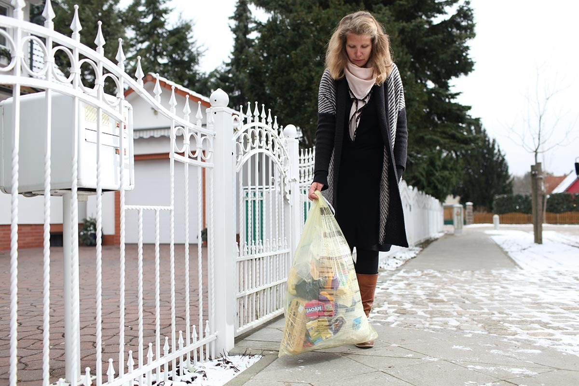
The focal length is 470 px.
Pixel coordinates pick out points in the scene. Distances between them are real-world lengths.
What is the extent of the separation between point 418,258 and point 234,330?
6569 millimetres

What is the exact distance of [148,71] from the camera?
18.9 meters

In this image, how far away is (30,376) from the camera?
2.31 metres

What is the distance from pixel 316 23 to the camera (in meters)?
9.90

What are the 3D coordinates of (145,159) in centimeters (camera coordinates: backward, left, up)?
(-1228, 375, 86)

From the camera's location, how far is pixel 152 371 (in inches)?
88.0

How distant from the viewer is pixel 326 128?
8.87 feet

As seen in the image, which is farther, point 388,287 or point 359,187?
point 388,287

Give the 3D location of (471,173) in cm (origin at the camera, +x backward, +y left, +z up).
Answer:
(-3806, -1468, 154)

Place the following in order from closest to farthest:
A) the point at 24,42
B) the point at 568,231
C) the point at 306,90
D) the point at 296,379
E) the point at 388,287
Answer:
the point at 24,42 < the point at 296,379 < the point at 388,287 < the point at 306,90 < the point at 568,231

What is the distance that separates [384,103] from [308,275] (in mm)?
1033

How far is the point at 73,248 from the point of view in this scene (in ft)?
5.26

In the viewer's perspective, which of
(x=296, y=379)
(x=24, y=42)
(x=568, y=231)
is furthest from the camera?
(x=568, y=231)

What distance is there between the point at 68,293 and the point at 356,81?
1760 millimetres

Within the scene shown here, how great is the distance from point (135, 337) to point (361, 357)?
152cm

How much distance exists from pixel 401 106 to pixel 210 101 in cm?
111

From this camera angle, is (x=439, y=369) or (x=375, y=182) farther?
(x=375, y=182)

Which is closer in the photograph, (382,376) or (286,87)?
(382,376)

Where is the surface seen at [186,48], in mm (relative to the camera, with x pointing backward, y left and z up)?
(-21125, 4587, 6486)

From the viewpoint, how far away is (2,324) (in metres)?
3.40

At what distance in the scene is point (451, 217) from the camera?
1046 inches

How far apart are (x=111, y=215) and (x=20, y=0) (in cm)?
1169

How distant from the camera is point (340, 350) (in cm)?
259
